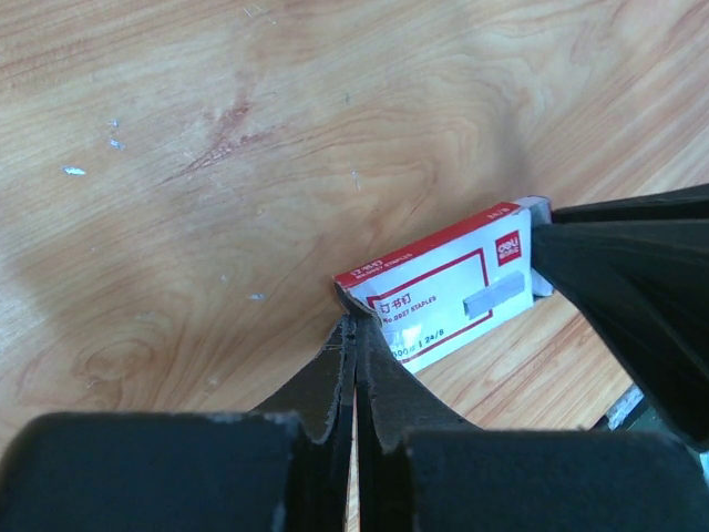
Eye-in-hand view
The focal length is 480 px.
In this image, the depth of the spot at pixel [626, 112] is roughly 20.9 centimeters.
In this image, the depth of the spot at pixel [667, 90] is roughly 22.3 centimeters.
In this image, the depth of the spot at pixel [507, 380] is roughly 20.0 centimeters.
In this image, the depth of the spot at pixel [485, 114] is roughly 16.7 centimeters.
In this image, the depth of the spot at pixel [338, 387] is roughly 9.0 centimeters.
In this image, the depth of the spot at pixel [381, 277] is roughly 14.4 centimeters.
